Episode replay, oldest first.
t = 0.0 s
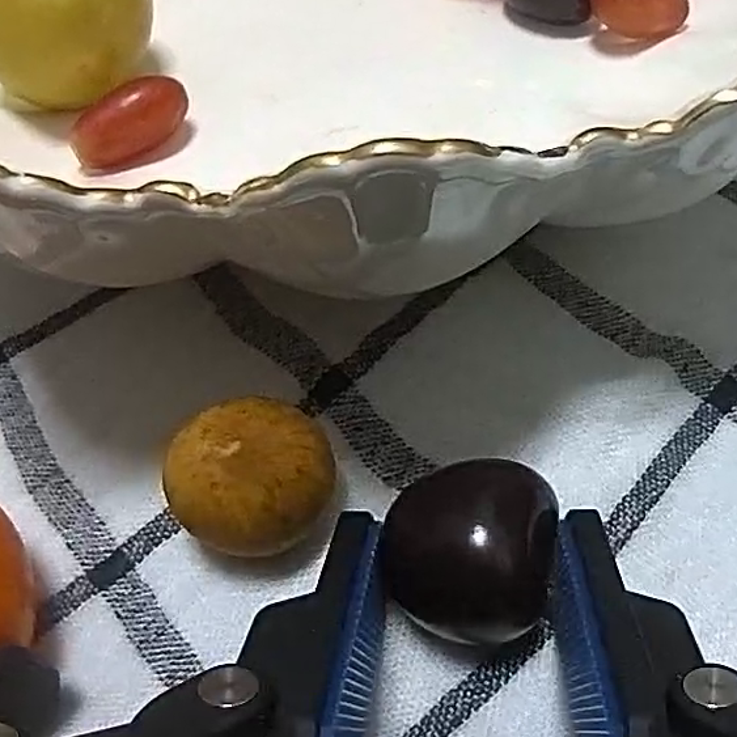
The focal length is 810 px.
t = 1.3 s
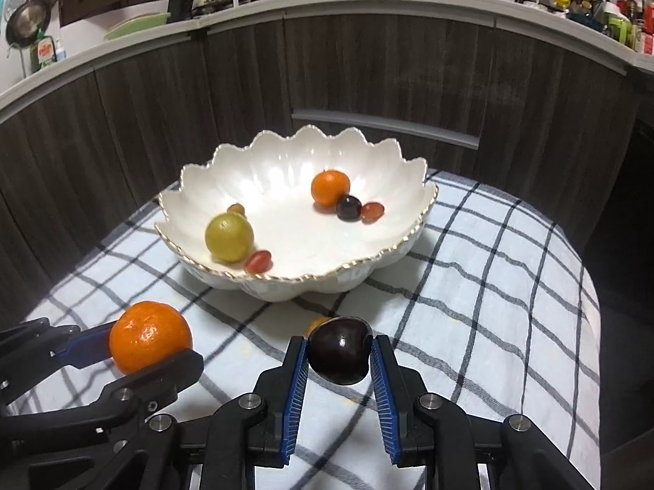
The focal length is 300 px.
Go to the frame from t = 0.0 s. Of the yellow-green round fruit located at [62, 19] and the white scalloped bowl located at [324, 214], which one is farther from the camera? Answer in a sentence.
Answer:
The yellow-green round fruit is the more distant one.
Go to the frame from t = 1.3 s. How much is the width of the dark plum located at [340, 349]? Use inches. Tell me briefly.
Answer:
About 1.0 in.
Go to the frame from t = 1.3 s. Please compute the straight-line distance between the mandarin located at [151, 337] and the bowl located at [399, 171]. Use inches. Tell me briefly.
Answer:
Estimated: 12.0 in.
